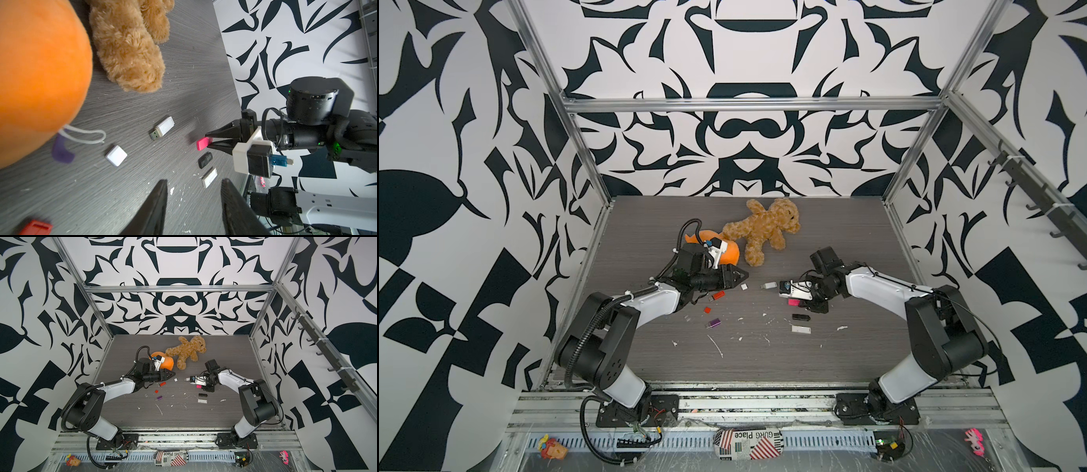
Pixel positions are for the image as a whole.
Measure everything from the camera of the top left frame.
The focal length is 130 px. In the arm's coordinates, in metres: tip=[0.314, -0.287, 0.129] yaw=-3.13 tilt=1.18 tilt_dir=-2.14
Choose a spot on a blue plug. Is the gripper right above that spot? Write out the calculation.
Blue plug: at (278, 160)
Spot straight below the gripper: (118, 182)
Offset right in the picture ~ 0.117 m
Offset up in the picture ~ 0.023 m
Picture right, in the arm's axes = (cos(yaw), sin(yaw)) = (cos(-3.13), sin(-3.13)) = (-1.000, -0.012)
Picture up, in the arm's axes = (-sin(yaw), cos(yaw)) = (0.012, -1.000)
Move = offset right * picture right + offset up * picture up = 0.117 * (-1.000, -0.012) + 0.023 * (0.012, -1.000) = (-0.117, -0.024) m
Goal = tip + move = (0.314, -0.287) + (-0.117, -0.024) = (0.197, -0.311) m
Length of the move = sqrt((-0.117)**2 + (-0.024)**2) = 0.119 m
Lined up (within 0.02 m)? 0.119 >= 0.02, so no
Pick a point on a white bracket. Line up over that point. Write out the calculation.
White bracket: at (252, 142)
Spot straight below the gripper: (118, 182)
Offset right in the picture ~ 0.117 m
Offset up in the picture ~ 0.048 m
Picture right, in the arm's axes = (cos(yaw), sin(yaw)) = (cos(-3.13), sin(-3.13)) = (-1.000, -0.012)
Picture up, in the arm's axes = (-sin(yaw), cos(yaw)) = (0.012, -1.000)
Move = offset right * picture right + offset up * picture up = 0.117 * (-1.000, -0.012) + 0.048 * (0.012, -1.000) = (-0.116, -0.049) m
Goal = tip + move = (0.314, -0.287) + (-0.116, -0.049) = (0.198, -0.336) m
Length of the move = sqrt((-0.116)**2 + (-0.049)**2) = 0.126 m
Lined up already (within 0.02 m)? 0.126 >= 0.02, so no
